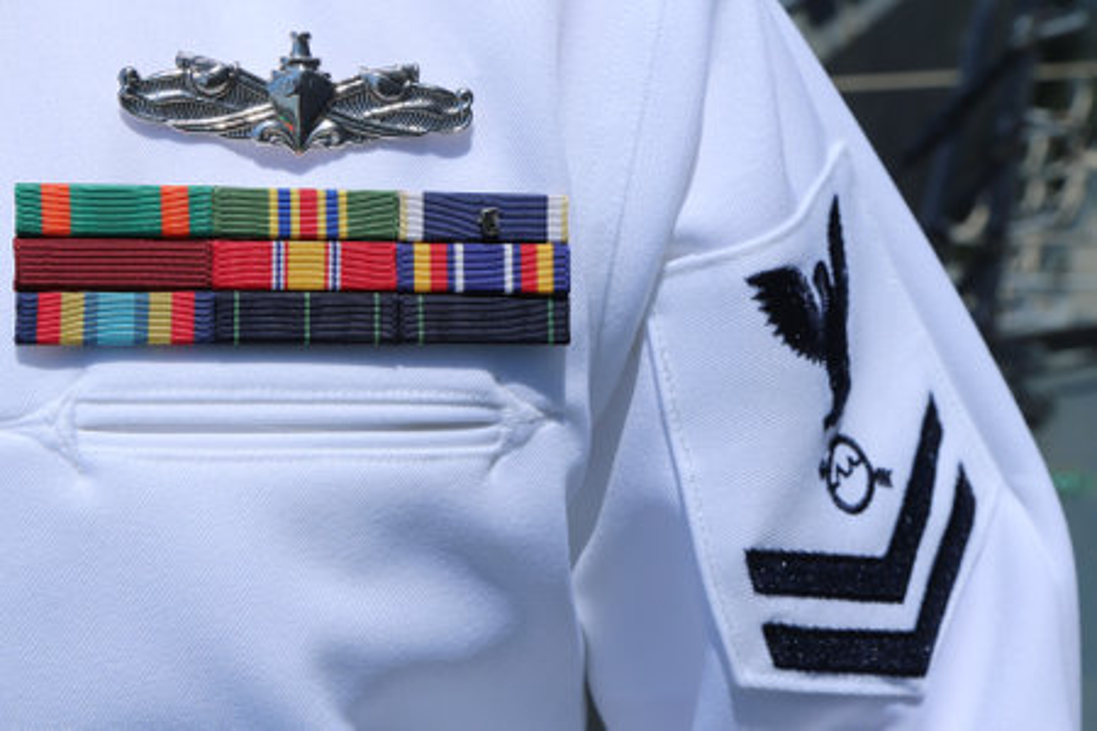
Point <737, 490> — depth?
39.5 cm.
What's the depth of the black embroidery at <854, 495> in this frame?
40.9 cm.
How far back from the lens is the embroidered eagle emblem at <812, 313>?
40.4 cm.
